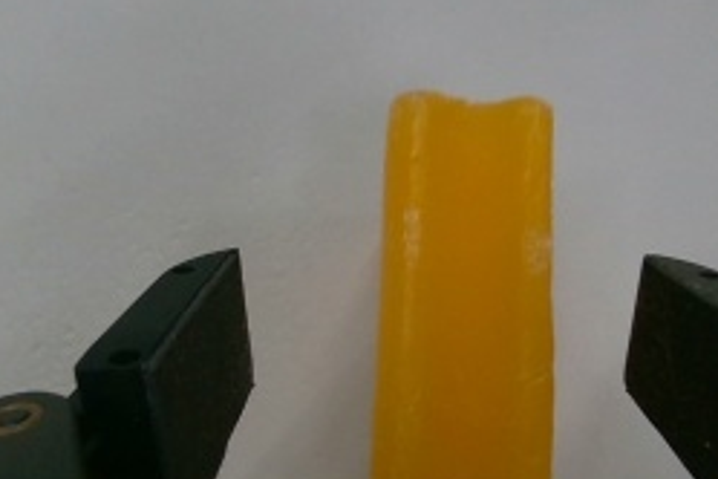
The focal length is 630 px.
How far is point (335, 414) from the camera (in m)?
0.16
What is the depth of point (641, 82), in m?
0.18
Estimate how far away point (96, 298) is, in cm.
16.5
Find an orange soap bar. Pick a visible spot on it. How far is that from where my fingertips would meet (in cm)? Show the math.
Where the fingertips would meet: pixel (425, 284), depth ≈ 10.8 cm
Orange soap bar: pixel (462, 419), depth ≈ 9.9 cm
Forward = object depth - fingertip depth = 9.9 - 10.8 = -0.9 cm
Right of the fingertips ≈ 0.5 cm
Down from the fingertips ≈ 2.2 cm
Straight-line distance = √(forward² + right² + down²) = √((-0.9)² + 0.5² + 2.2²) = 2.4 cm
